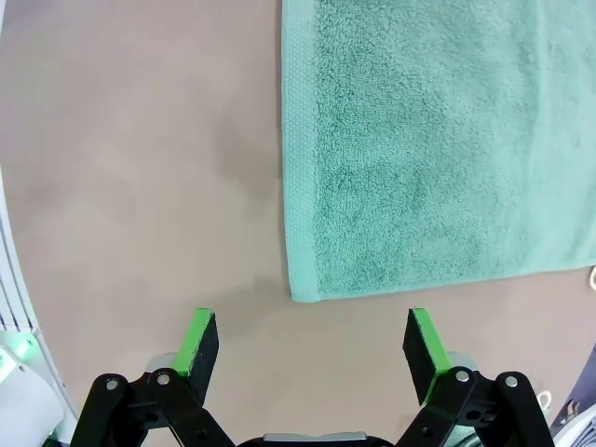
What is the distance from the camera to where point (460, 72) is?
0.178 meters

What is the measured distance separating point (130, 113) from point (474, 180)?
8.45 inches

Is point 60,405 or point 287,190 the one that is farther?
point 60,405

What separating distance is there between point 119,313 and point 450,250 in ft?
0.743

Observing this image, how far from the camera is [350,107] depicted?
0.178m

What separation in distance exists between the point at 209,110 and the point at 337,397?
0.223 metres

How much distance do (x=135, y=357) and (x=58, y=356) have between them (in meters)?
0.073

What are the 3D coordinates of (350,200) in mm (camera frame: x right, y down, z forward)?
(30, -17, 193)

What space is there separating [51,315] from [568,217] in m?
0.418

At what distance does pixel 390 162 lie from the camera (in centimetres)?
19.0

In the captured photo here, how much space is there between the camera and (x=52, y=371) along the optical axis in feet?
1.152

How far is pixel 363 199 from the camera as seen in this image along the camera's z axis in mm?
194

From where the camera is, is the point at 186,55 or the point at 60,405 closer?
the point at 186,55

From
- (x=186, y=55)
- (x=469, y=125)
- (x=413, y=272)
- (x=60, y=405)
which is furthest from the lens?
(x=60, y=405)

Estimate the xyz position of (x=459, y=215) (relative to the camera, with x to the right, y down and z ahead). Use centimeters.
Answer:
(10.6, -0.9, 20.7)

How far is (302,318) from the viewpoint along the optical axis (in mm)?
215

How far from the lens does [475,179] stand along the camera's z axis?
0.658ft

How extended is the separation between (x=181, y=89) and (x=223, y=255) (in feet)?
0.321

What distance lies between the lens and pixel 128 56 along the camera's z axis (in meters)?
0.153

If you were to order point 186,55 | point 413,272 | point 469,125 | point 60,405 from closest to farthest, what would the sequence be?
point 186,55 → point 469,125 → point 413,272 → point 60,405

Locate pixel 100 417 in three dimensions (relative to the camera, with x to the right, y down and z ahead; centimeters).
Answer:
(-5.4, 5.1, 6.9)

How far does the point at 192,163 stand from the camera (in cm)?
17.7

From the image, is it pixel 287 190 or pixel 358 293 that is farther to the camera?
pixel 358 293
